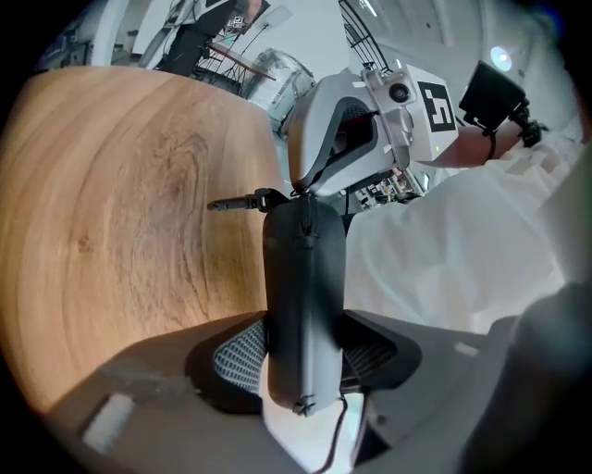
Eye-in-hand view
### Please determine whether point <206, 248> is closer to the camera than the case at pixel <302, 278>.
No

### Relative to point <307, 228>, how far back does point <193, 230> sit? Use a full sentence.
The distance from the camera to point <193, 230> minus the distance to point <307, 228> comes out to 4.7 centimeters.

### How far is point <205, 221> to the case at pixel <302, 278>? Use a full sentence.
The real-world distance between point <205, 221> and the case at pixel <302, 278> is approximately 12.9 centimeters.

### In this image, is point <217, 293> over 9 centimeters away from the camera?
Yes

